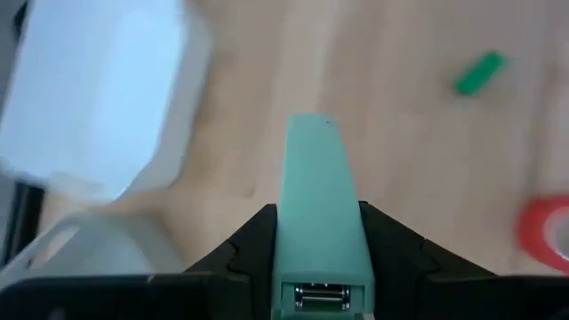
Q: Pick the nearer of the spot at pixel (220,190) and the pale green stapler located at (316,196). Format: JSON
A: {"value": "pale green stapler located at (316,196)"}
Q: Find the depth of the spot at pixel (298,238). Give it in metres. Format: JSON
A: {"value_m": 0.084}
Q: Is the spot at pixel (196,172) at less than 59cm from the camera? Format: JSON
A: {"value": true}
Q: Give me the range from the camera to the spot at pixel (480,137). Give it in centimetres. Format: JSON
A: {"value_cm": 25.1}
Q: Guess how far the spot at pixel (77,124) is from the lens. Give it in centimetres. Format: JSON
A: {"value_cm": 30.2}
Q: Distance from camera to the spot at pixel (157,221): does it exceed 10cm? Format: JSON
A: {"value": true}
